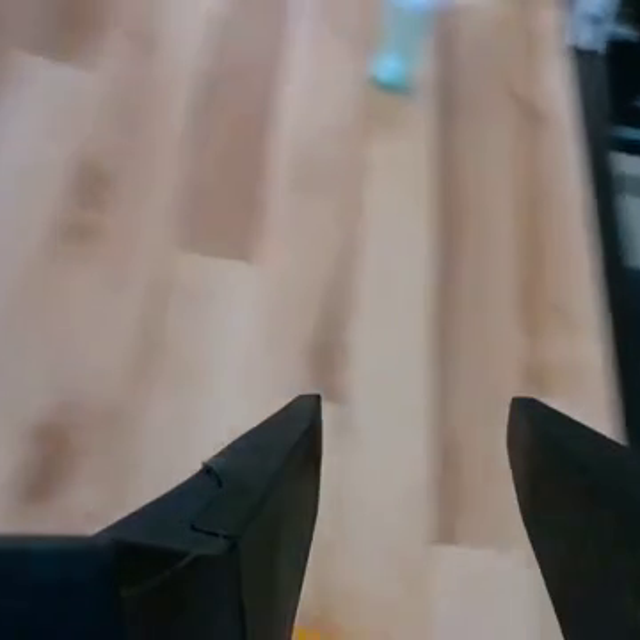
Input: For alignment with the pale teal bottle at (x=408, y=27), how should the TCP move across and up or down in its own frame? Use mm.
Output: 7 to the right and 98 up
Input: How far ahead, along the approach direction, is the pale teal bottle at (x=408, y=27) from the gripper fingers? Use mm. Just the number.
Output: 232
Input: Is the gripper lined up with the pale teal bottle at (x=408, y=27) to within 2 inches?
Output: no
